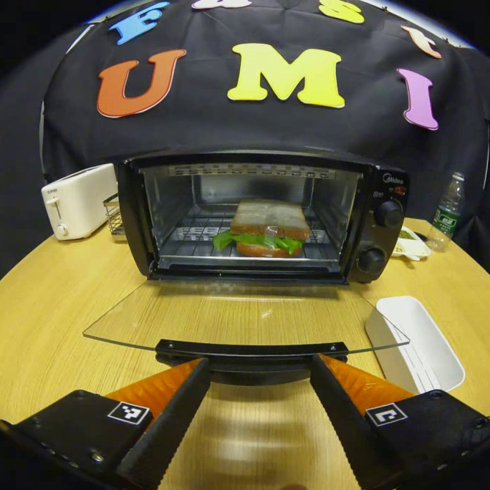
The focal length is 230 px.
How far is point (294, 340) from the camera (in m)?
0.23
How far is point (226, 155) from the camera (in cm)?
18.9
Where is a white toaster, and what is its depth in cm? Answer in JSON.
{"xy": [75, 195], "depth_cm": 32.8}
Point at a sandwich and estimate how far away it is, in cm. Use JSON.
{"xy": [269, 228], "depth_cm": 26.6}
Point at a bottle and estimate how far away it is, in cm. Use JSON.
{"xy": [444, 223], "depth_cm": 36.6}
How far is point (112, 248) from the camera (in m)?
0.37
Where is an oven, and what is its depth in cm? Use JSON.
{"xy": [186, 190], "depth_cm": 36.0}
